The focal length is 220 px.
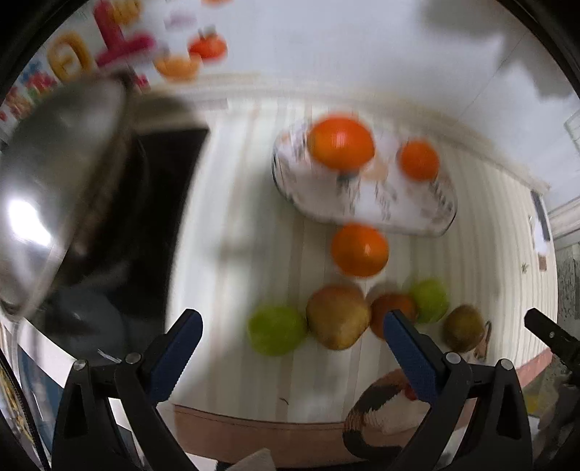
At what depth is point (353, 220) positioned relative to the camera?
0.26 metres

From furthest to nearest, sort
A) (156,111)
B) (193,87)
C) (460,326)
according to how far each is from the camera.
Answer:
1. (156,111)
2. (193,87)
3. (460,326)

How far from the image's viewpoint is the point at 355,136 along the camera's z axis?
0.725ft

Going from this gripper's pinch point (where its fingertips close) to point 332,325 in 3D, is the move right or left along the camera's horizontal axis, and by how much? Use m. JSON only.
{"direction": "right", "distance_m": 0.037}

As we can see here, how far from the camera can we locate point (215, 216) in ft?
0.86

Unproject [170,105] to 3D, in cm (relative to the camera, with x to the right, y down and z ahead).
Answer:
(-22.0, -25.3, 29.6)

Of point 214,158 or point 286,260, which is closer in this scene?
point 286,260

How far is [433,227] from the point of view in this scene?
26.0 centimetres

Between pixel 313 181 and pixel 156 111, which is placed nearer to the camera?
pixel 313 181

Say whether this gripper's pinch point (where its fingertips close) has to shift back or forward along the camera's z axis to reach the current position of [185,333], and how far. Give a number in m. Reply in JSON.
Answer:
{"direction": "back", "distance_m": 0.043}

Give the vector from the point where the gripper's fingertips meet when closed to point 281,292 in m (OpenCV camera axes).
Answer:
(-0.012, 0.017, 0.115)

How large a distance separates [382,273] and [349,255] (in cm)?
7.5

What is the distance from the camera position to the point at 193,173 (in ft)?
0.90

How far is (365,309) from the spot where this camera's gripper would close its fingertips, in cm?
10.3

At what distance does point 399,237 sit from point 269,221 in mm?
172

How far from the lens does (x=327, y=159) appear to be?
0.773 ft

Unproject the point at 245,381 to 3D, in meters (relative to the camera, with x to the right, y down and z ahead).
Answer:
(-0.054, 0.156, 0.217)

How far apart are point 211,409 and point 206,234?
0.22 meters

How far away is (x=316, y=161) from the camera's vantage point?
0.25m

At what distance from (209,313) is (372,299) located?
192mm

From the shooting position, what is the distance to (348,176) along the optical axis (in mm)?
280

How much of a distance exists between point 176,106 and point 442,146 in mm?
505

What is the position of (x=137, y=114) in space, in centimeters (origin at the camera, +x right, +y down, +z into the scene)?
(-30.2, -25.6, 29.7)

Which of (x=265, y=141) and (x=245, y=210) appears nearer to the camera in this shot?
(x=245, y=210)

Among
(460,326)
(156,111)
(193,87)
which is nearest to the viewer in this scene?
(460,326)

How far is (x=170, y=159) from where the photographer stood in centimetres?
27.4

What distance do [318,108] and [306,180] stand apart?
15.5 centimetres
